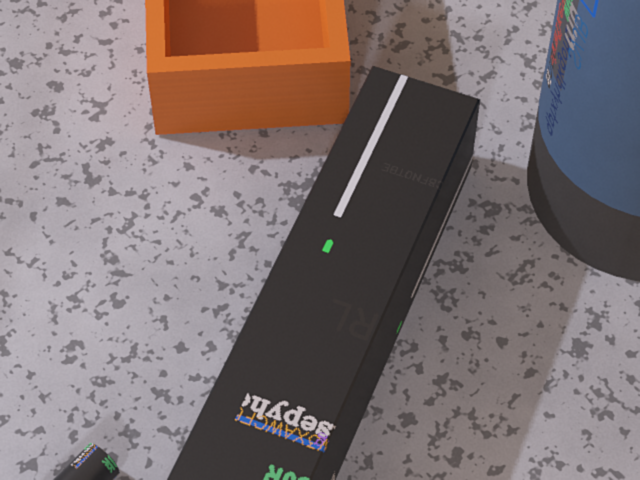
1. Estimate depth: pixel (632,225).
Approx. 56 cm
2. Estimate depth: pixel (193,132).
Approx. 62 cm
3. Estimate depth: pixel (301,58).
Approx. 60 cm
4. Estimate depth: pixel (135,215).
Approx. 61 cm
